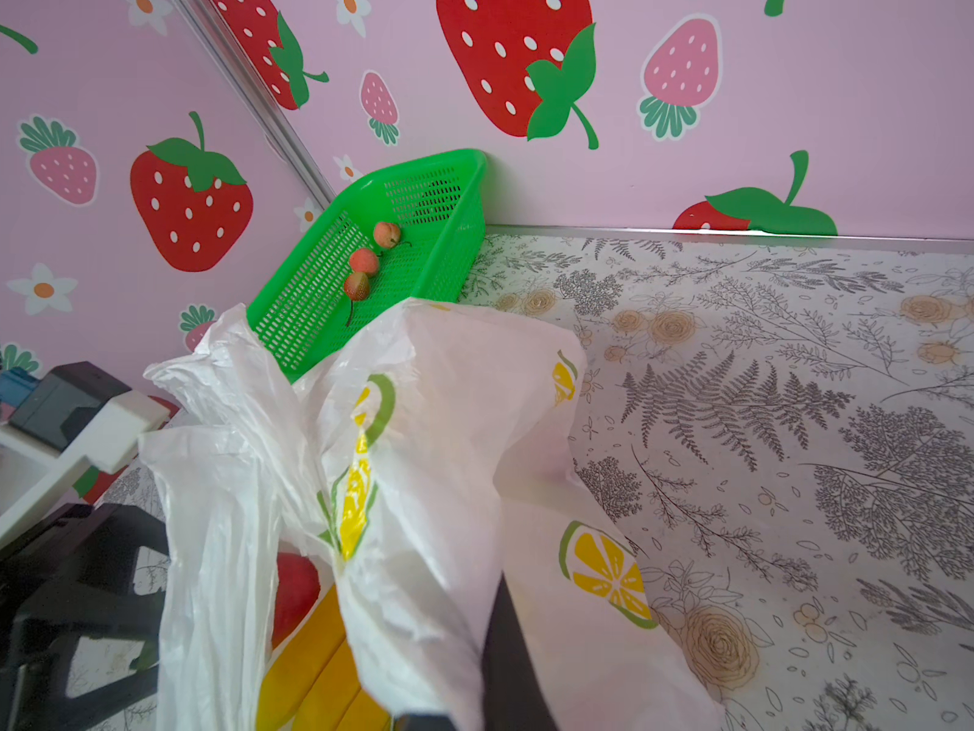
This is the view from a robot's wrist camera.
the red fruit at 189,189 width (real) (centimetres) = 16.5
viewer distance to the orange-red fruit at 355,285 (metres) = 0.592
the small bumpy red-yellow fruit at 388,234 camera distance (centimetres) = 65.2
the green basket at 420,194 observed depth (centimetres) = 63.0
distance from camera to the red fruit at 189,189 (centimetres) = 64.9
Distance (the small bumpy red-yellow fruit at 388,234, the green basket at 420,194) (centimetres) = 7.9
